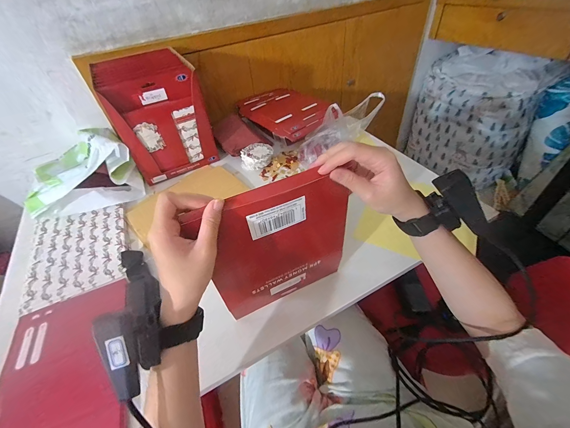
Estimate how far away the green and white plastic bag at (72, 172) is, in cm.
62.4
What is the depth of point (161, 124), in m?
0.575
